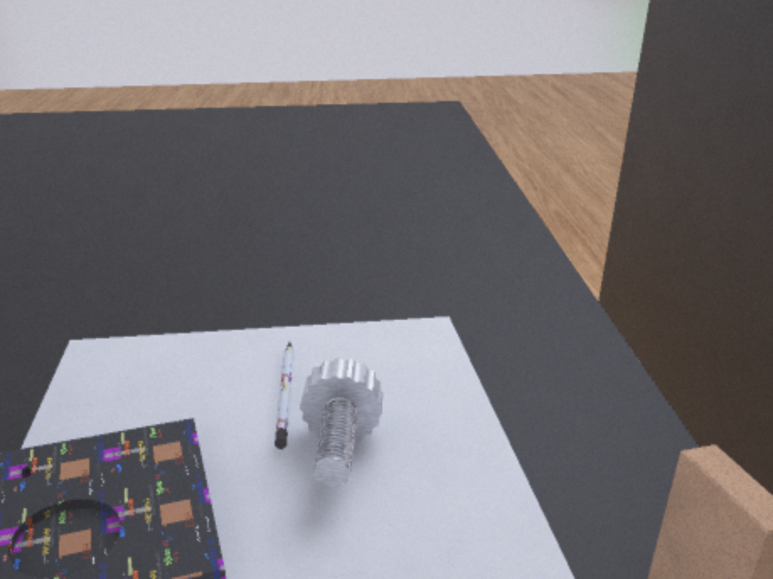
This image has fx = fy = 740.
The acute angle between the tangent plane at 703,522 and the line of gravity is 0°.
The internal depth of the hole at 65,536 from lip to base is 0.006 meters.
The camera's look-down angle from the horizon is 26°.
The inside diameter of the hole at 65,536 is 0.054 meters.
